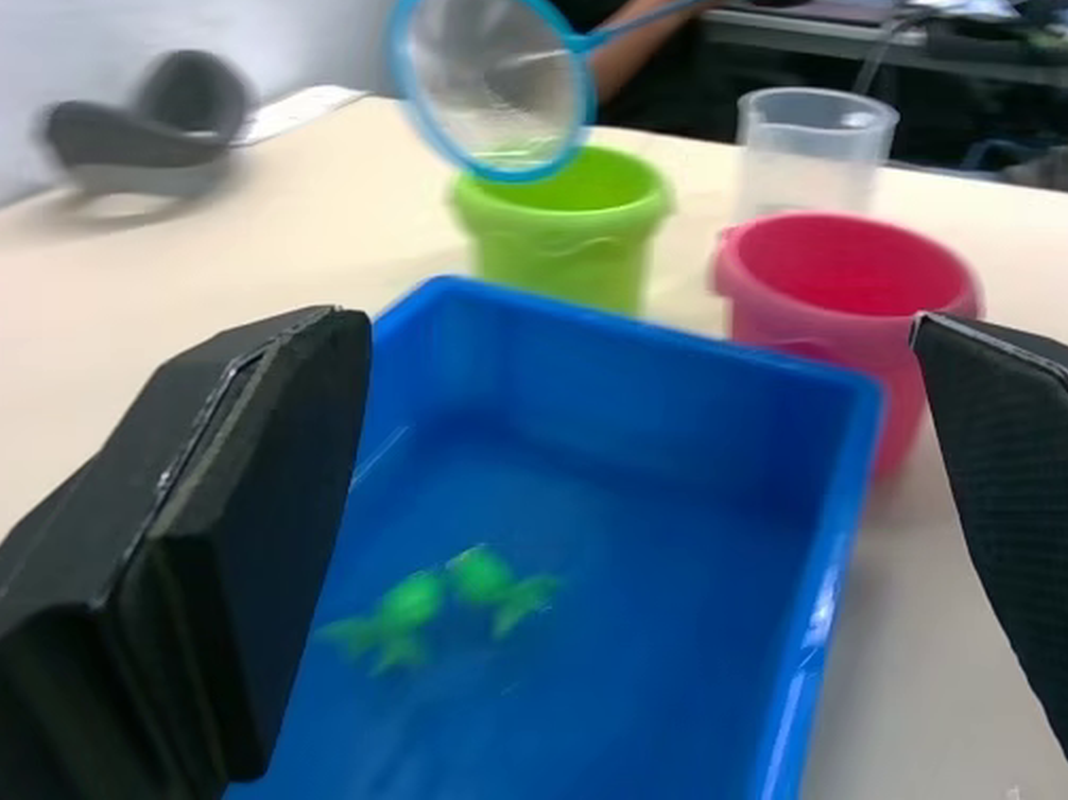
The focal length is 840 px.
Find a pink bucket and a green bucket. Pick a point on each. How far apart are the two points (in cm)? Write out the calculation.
Pink bucket: pixel (820, 285), depth ≈ 43.2 cm
Green bucket: pixel (565, 236), depth ≈ 40.9 cm
Offset in the image plane ≈ 13.3 cm
Depth offset = 43.2 - 40.9 = 2.3 cm
Total distance = sqrt(offset in the image plane^2 + depth offset^2) = sqrt(13.3^2 + 2.3^2) = 13.5 cm
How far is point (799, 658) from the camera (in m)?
0.210
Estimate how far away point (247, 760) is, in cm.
6.8
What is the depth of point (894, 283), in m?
0.421
